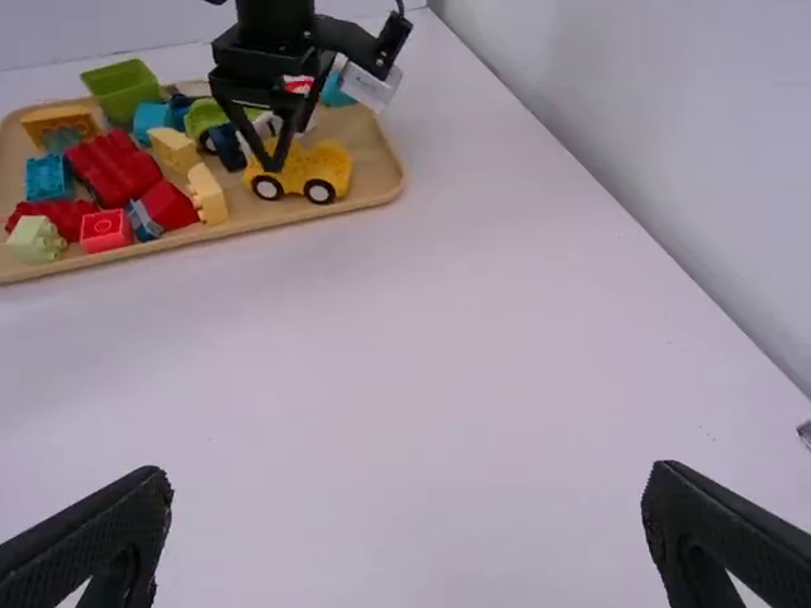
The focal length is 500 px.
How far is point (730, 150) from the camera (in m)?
0.381
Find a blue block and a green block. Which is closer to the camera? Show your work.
Blue block: pixel (50, 176), depth ≈ 44.3 cm
Green block: pixel (122, 90), depth ≈ 52.8 cm
Compare the depths: 44.3 < 52.8
Answer: blue block
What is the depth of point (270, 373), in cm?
35.1
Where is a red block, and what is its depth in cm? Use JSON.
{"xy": [112, 167], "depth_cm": 44.9}
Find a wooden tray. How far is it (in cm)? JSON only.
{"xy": [293, 213], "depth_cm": 44.0}
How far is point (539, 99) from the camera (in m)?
0.589
